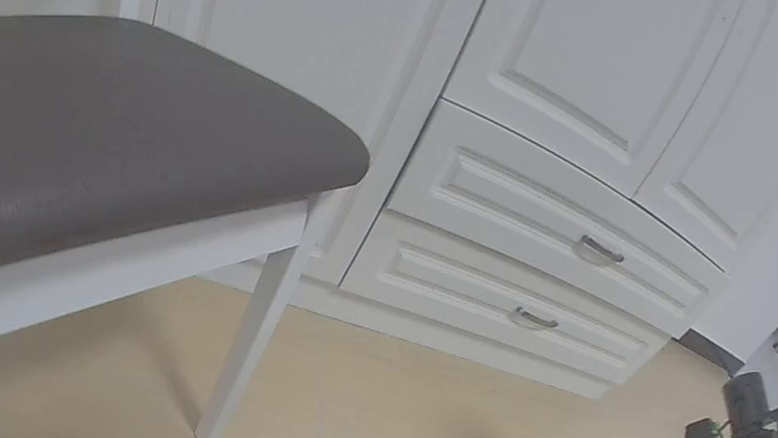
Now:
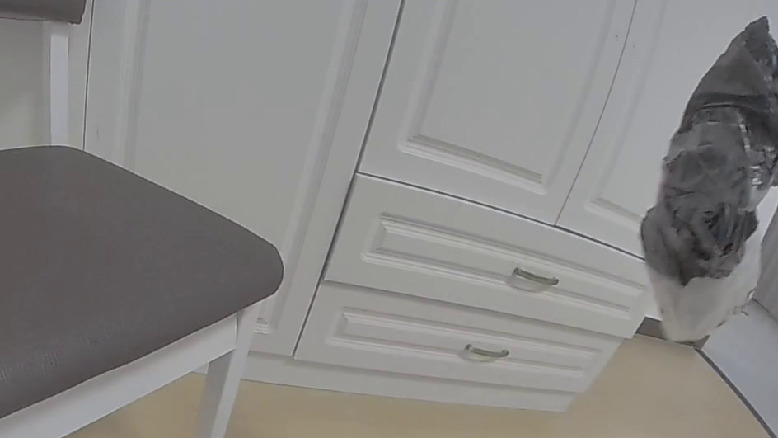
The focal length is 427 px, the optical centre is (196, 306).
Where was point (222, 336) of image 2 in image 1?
[286, 224]
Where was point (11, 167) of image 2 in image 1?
[76, 28]
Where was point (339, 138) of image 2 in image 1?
[428, 57]
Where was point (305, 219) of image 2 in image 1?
[379, 135]
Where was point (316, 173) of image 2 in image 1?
[397, 91]
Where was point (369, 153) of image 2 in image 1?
[456, 80]
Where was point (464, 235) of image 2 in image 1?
[539, 188]
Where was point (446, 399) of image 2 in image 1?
[484, 361]
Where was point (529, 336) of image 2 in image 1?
[581, 311]
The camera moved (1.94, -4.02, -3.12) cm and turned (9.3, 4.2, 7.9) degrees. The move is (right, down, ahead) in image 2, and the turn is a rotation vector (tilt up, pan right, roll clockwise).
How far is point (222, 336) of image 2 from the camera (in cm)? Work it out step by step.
In image 1: (286, 224)
Lens distortion: small
Without the rotation = (286, 224) rotated by (-9.3, -4.2, -7.9) degrees = (245, 286)
Disparity in y = 286 − 336 = -50 px
Pixels from centre = 286 − 306 = -20 px
Depth = (focal length × move down − pixels from centre × move ahead) / disparity = (427 × (-4.02) − (-20) × (-3.12)) / (-50) = (-1716.54 − 62.4) / (-50) = -1778.94 / (-50) = 35.6 cm
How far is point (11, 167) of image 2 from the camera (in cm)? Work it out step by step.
In image 1: (76, 28)
Lens distortion: too large to triangulate
Depth ≈ 41.5 cm
